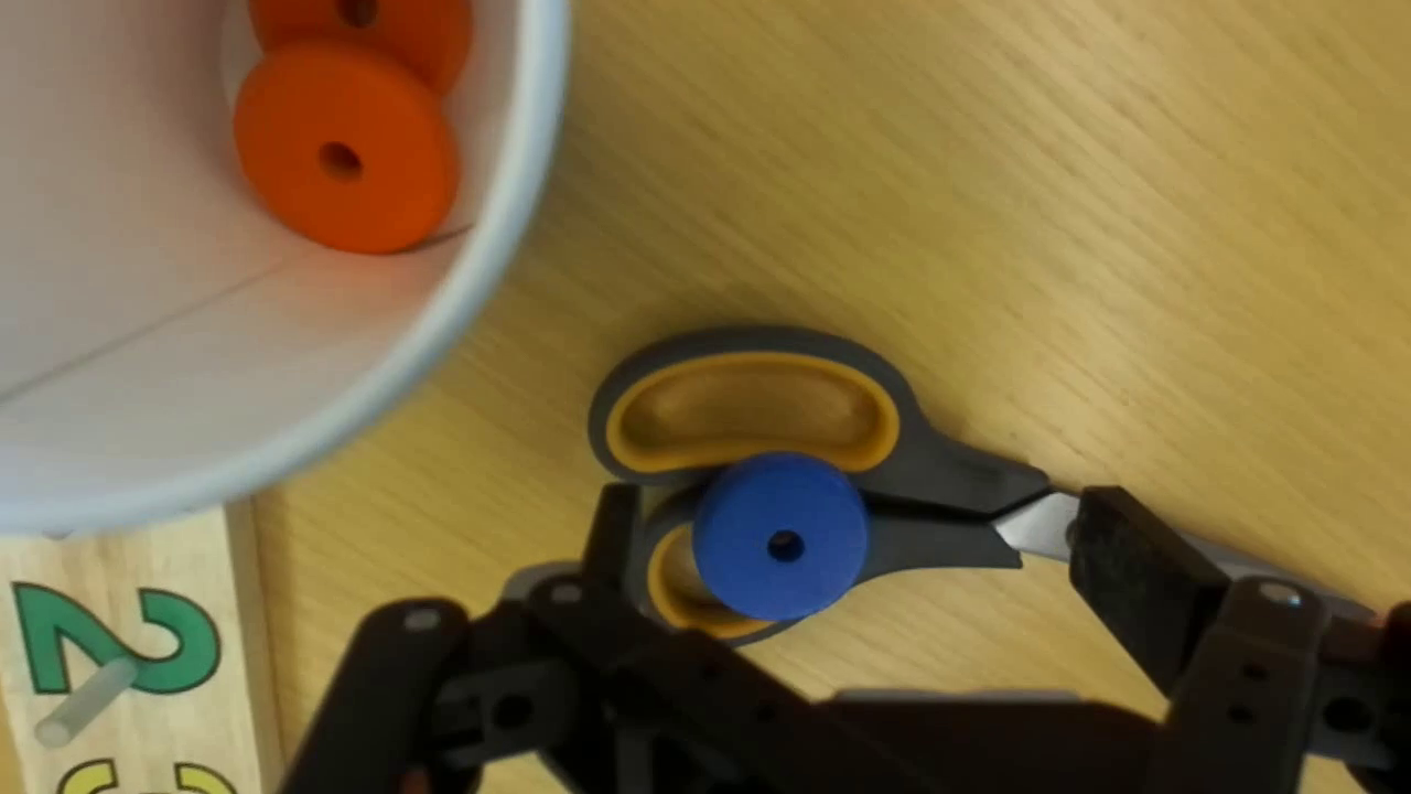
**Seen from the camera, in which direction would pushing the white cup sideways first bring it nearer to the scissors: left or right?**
Right.

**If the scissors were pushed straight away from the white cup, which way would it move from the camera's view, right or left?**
Right.

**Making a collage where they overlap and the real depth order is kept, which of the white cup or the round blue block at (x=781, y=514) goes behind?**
The round blue block.

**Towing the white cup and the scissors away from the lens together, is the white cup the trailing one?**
Yes.

